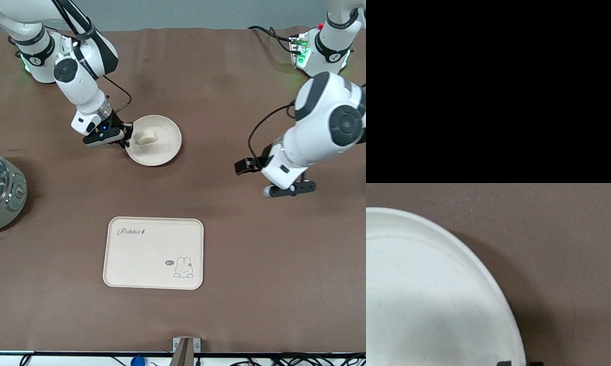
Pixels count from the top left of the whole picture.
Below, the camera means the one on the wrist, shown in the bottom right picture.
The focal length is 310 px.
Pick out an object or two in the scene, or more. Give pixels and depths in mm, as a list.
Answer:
- plate (385, 305): 204 mm

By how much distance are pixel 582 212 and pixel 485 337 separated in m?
0.09

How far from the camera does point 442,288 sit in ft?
0.61

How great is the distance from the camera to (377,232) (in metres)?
0.20

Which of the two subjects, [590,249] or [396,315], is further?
[396,315]

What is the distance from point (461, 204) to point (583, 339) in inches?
4.31

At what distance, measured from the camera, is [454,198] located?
200mm

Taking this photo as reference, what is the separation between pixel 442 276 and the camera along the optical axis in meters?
0.18

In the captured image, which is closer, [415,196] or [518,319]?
[518,319]

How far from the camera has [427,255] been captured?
0.19 metres

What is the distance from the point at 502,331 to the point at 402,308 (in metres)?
0.07

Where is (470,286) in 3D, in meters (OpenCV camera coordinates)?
(-0.009, 0.007, 0.177)

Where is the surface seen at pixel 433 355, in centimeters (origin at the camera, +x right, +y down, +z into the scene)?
(-3.1, 4.7, 19.2)

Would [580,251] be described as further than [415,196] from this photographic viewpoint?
No

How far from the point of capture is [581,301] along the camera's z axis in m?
0.17

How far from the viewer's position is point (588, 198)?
168 mm

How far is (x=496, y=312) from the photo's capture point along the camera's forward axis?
0.559ft

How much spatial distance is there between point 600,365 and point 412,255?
0.12 metres
